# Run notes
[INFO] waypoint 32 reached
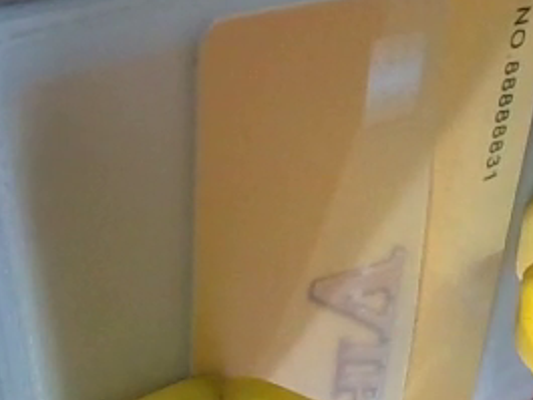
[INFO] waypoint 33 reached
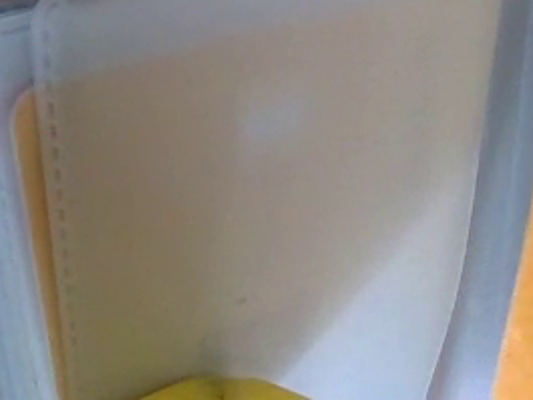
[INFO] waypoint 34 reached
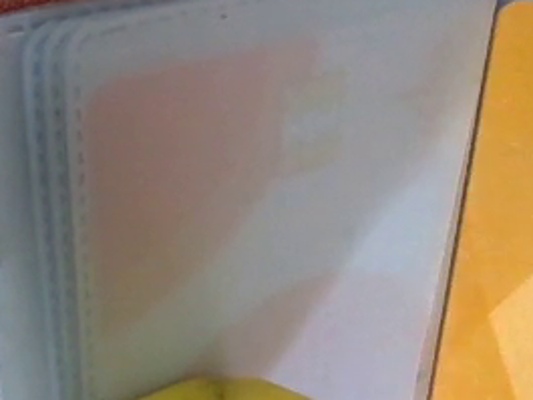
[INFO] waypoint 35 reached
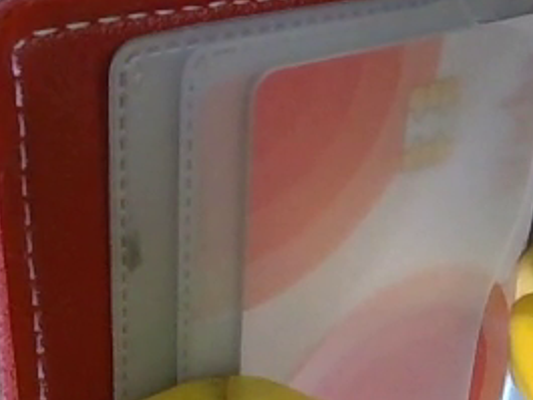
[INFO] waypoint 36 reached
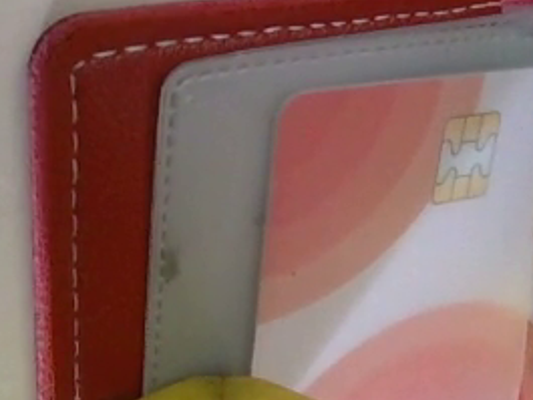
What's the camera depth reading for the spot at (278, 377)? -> ~102mm.
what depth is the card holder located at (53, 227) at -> ~73mm.
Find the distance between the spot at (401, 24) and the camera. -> ~90mm.
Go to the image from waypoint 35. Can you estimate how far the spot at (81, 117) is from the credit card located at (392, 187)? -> ~44mm.
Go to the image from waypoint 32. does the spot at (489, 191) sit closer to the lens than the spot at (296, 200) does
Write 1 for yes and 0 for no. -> 0
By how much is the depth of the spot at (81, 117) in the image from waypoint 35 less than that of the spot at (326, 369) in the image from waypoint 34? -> 36mm.
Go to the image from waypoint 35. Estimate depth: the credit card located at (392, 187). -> ~100mm.
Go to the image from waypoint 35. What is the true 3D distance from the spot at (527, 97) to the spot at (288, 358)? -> ~48mm.
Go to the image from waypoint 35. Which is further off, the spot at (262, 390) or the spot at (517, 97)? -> The spot at (517, 97).
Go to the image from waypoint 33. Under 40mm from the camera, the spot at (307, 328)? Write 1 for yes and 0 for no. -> 0
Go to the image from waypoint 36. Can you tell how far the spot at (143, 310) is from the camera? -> ~85mm.
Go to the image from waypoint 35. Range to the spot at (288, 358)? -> ~101mm.
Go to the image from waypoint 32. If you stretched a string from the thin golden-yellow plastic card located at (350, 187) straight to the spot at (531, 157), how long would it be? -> ~39mm.
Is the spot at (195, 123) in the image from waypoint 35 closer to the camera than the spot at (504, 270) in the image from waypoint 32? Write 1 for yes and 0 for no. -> 1
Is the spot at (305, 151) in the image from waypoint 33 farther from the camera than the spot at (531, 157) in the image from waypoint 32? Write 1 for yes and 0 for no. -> 0
